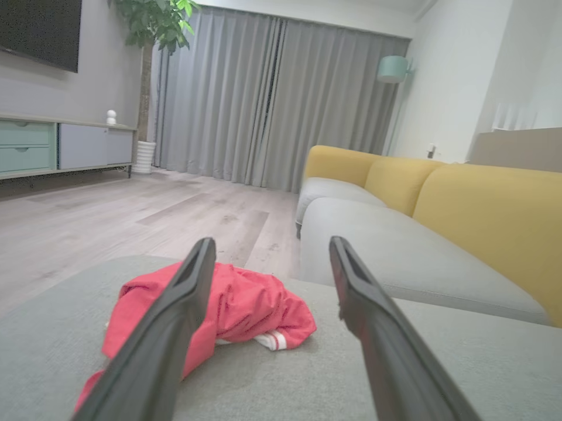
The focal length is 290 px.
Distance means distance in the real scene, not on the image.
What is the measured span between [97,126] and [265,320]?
8.058 feet

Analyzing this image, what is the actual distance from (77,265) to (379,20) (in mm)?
3747

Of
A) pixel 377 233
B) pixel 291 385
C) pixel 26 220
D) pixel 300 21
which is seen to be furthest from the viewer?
pixel 300 21

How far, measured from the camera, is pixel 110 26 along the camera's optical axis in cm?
259.6

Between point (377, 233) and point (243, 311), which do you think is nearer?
point (243, 311)

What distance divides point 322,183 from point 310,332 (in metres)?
2.10

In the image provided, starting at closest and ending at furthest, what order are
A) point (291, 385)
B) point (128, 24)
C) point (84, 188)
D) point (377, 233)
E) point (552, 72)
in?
1. point (291, 385)
2. point (377, 233)
3. point (552, 72)
4. point (84, 188)
5. point (128, 24)

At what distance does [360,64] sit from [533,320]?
11.248 feet

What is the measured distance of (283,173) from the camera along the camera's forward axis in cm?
374.5

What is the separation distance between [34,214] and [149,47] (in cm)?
222.6

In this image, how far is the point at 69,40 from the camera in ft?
6.80

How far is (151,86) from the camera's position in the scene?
352.8cm

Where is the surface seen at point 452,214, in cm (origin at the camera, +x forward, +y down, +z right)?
(129.2, 1.8, 76.3)

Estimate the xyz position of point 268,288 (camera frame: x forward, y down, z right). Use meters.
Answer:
(0.341, 0.094, -0.015)

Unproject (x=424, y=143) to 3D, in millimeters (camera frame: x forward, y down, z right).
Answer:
(2473, -565, 1209)

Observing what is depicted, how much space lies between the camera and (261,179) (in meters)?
3.76

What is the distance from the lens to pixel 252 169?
3740 mm

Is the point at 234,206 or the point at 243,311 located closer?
the point at 243,311

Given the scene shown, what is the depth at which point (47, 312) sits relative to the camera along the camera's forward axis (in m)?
0.30

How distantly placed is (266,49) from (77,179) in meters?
2.53

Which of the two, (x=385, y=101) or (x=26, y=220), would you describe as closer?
(x=26, y=220)

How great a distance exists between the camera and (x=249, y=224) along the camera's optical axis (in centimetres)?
204.3

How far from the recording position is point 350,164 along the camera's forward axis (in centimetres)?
281.5
